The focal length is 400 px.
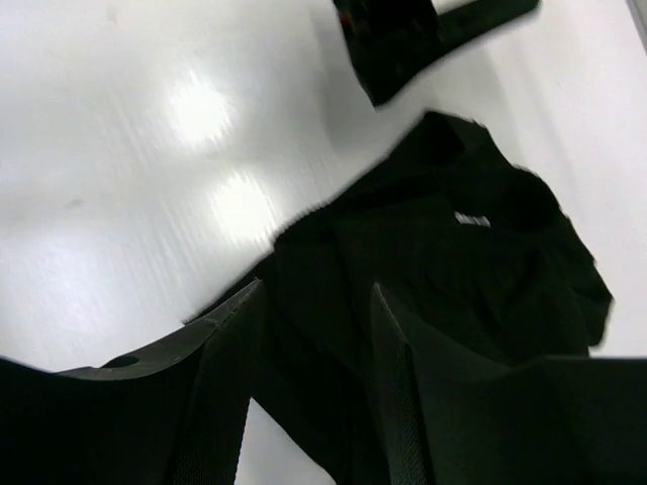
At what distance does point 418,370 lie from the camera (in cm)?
7.0

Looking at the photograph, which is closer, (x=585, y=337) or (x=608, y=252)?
(x=585, y=337)

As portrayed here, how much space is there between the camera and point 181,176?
11.82 inches

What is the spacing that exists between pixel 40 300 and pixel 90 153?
0.366ft

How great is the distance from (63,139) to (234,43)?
0.481ft

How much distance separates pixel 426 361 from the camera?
0.249ft

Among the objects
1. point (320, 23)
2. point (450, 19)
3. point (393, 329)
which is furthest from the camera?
point (320, 23)

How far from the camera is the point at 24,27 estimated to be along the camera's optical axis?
0.933 ft

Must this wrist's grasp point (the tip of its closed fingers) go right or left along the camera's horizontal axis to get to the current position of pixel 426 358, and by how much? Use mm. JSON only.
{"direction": "right", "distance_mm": 24}

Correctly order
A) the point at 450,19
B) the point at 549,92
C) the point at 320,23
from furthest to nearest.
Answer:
the point at 549,92
the point at 320,23
the point at 450,19

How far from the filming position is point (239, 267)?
30.6 cm

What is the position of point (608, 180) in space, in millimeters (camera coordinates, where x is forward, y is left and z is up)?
(372, -262, 56)

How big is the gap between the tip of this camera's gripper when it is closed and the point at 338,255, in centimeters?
15.4

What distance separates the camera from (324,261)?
300 mm

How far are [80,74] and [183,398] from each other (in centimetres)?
31.2

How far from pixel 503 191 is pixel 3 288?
0.384 meters

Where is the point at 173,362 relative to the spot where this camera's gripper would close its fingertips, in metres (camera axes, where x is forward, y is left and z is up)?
(-0.075, 0.024, -0.004)

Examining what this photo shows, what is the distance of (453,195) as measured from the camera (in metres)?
0.326

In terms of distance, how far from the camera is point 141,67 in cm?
29.8

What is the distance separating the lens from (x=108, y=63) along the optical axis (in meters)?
0.294

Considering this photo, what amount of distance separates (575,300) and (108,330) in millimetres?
372

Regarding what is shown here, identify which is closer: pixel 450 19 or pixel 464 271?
pixel 450 19

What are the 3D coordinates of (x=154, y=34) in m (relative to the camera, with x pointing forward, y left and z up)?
(0.301, 0.137, 0.157)

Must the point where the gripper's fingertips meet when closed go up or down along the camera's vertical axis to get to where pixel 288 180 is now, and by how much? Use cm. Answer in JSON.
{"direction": "up", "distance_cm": 6.6}

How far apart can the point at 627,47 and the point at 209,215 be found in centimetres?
42.4

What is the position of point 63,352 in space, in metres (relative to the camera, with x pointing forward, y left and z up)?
(0.281, 0.193, -0.081)

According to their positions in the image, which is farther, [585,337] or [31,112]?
[585,337]
